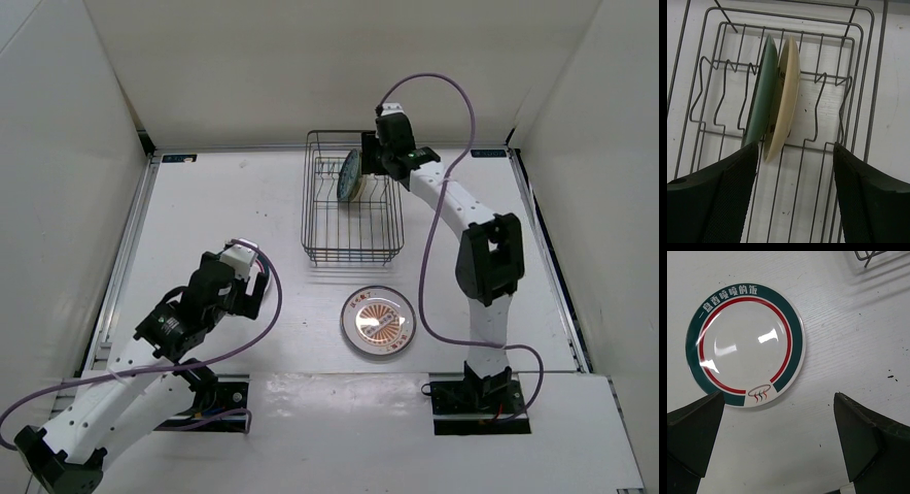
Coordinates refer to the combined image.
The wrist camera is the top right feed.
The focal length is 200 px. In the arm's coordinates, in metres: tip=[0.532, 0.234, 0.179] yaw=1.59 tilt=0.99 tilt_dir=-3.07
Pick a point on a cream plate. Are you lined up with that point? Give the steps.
Cream plate: at (785, 96)
Where the gripper would land if it went straight down: (808, 145)
Offset right in the image ≈ -0.011 m
Offset up in the image ≈ 0.042 m
Image right, in the arm's axes = (cos(yaw), sin(yaw)) = (cos(1.59), sin(1.59)) = (-0.019, 1.000)
Image up, in the arm's axes = (-sin(yaw), cos(yaw)) = (-1.000, -0.019)
Move = offset right × image right + offset up × image up = -0.011 × (-0.019, 1.000) + 0.042 × (-1.000, -0.019) = (-0.042, -0.012) m
Target = tip + move = (0.532, 0.234) + (-0.042, -0.012) = (0.490, 0.222) m
Distance to move = √((-0.042)² + (-0.012)²) = 0.044 m
Lined up (within 0.02 m)? 0.044 ≥ 0.02, so no
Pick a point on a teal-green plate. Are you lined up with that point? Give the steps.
Teal-green plate: at (761, 96)
Where the gripper would land if it went straight down: (808, 145)
Offset right in the image ≈ -0.031 m
Offset up in the image ≈ 0.043 m
Image right, in the arm's axes = (cos(yaw), sin(yaw)) = (cos(1.59), sin(1.59)) = (-0.019, 1.000)
Image up, in the arm's axes = (-sin(yaw), cos(yaw)) = (-1.000, -0.019)
Move = offset right × image right + offset up × image up = -0.031 × (-0.019, 1.000) + 0.043 × (-1.000, -0.019) = (-0.042, -0.032) m
Target = tip + move = (0.532, 0.234) + (-0.042, -0.032) = (0.490, 0.202) m
Distance to move = √((-0.042)² + (-0.032)²) = 0.053 m
Lined up (within 0.02 m)? 0.053 ≥ 0.02, so no
